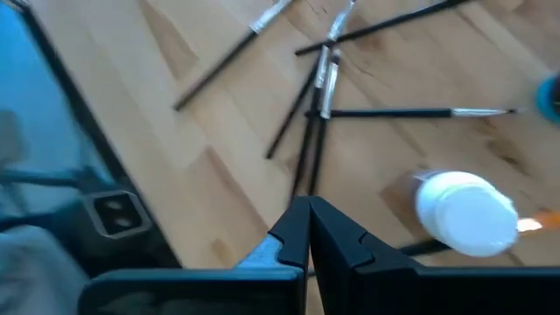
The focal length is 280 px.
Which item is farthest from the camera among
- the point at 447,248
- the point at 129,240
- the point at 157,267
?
the point at 157,267

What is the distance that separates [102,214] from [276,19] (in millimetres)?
224

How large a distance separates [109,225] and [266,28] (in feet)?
0.708

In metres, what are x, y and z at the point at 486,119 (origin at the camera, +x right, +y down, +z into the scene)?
(0.133, -0.025, 0.187)

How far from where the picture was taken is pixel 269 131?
0.782 ft

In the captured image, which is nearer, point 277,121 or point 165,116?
point 277,121

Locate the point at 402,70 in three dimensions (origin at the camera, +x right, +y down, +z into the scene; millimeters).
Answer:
(85, -63, 205)

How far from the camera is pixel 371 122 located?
211mm

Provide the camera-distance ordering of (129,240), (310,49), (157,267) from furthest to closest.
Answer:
(157,267) > (129,240) > (310,49)

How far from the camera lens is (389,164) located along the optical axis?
0.678 feet

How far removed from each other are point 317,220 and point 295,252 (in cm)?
2.2

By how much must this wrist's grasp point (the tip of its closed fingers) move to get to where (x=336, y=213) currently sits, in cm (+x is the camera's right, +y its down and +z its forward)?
(0.5, -0.1, -2.2)

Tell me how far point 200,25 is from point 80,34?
16.4cm

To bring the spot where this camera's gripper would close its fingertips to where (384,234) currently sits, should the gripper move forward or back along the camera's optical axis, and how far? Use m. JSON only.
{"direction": "forward", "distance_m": 0.098}

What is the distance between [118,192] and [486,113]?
30.8 cm

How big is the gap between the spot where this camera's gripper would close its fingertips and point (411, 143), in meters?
0.125

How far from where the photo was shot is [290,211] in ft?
0.293

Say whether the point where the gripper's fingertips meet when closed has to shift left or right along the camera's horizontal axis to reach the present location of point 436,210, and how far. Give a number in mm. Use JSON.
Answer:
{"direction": "right", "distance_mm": 48}

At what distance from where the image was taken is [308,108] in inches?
8.93

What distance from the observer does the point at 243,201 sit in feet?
0.805

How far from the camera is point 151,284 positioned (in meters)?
0.034

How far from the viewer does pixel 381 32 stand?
21.0 cm

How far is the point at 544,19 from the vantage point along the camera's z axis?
0.581 ft

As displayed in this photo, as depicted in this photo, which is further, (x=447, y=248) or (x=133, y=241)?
(x=133, y=241)

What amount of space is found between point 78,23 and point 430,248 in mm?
422

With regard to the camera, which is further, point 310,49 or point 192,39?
point 192,39

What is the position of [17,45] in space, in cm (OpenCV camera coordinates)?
(-34.3, -14.3, 35.8)
